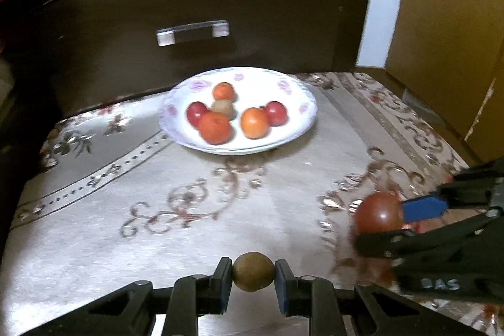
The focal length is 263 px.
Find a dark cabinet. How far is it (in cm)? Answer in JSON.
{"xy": [188, 5], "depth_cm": 25.5}
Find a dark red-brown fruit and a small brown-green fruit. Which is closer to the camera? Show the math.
Dark red-brown fruit: pixel (378, 213), depth: about 16.5 cm
Small brown-green fruit: pixel (253, 271), depth: about 13.9 cm
Depths: 13.9 < 16.5
Closer: small brown-green fruit
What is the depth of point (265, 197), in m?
0.239
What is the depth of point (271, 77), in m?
0.324
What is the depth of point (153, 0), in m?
0.235
